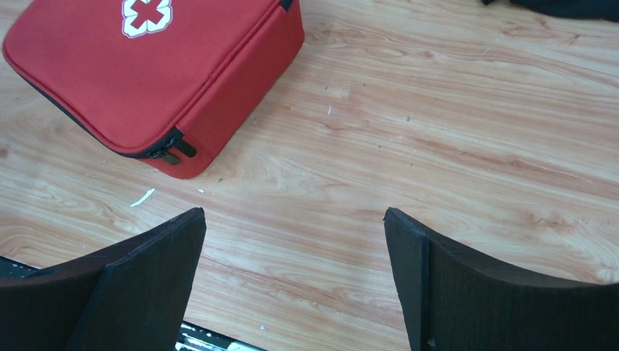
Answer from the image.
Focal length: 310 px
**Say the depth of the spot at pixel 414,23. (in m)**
0.388 metres.

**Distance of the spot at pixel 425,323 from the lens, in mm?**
99 millimetres.

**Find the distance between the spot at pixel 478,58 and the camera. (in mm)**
370 millimetres.

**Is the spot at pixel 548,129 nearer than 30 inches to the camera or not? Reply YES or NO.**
YES.

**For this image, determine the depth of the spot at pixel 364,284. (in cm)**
32.4 centimetres.

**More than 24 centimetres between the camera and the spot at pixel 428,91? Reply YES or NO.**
YES.

